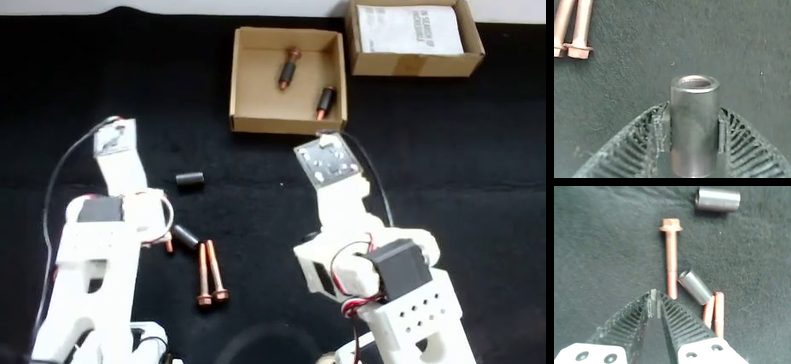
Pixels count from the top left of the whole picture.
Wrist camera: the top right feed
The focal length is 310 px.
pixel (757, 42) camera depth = 0.23m
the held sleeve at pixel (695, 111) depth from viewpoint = 0.12m
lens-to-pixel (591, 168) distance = 0.10m
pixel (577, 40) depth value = 0.24m
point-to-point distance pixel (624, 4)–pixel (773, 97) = 0.14m
